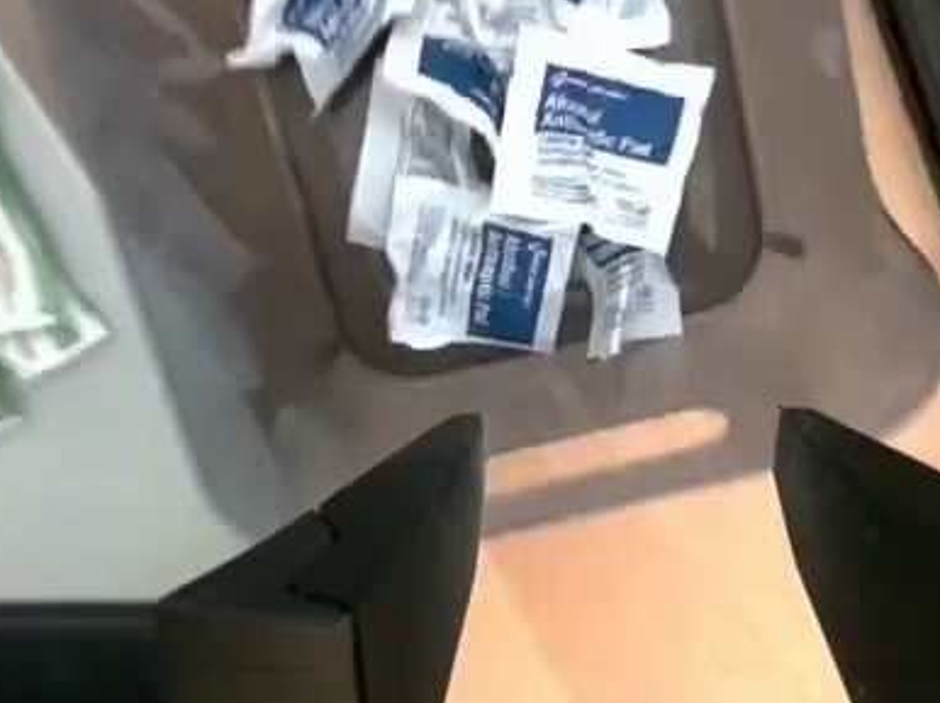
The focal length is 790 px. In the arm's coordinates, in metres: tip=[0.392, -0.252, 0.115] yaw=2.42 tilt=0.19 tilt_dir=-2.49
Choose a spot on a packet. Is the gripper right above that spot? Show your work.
Packet: at (605, 108)
Going straight down, the gripper lands at: (575, 307)
Error right in the image ≈ 0.006 m
Error up in the image ≈ 0.053 m
Image right, in the arm's axes = (cos(yaw), sin(yaw)) = (cos(2.42), sin(2.42)) = (-0.751, 0.661)
Image up, in the arm's axes = (-sin(yaw), cos(yaw)) = (-0.661, -0.751)
Move = error right * image right + error up * image up = 0.006 * (-0.751, 0.661) + 0.053 * (-0.661, -0.751) = (-0.040, -0.036) m
New position = tip + move = (0.392, -0.252) + (-0.040, -0.036) = (0.352, -0.288) m
Length of the move = sqrt((-0.040)^2 + (-0.036)^2) = 0.054 m
Lined up (within 0.02 m)? 0.054 >= 0.02, so no
